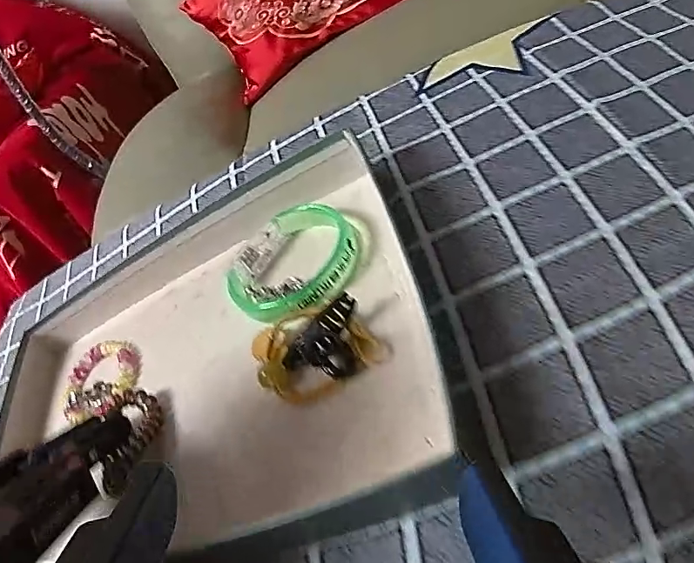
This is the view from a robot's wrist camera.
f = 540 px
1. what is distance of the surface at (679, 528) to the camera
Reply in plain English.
The camera is separated from the surface at (679, 528) by 13.1 centimetres.
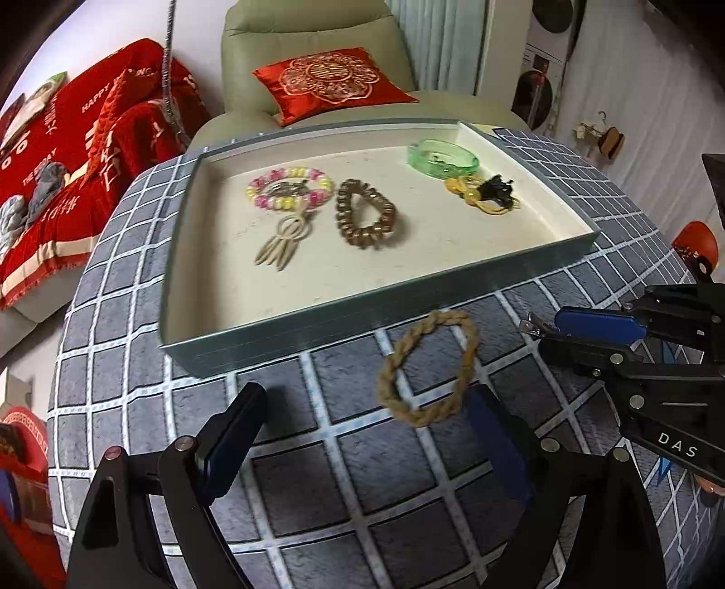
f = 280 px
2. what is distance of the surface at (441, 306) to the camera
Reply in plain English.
The camera is separated from the surface at (441, 306) by 14.7 centimetres.
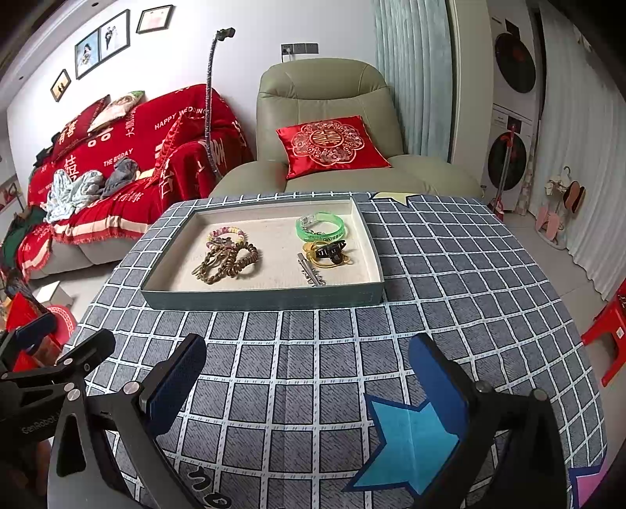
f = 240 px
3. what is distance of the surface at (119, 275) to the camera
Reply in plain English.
The camera is separated from the surface at (119, 275) by 32.3 centimetres.
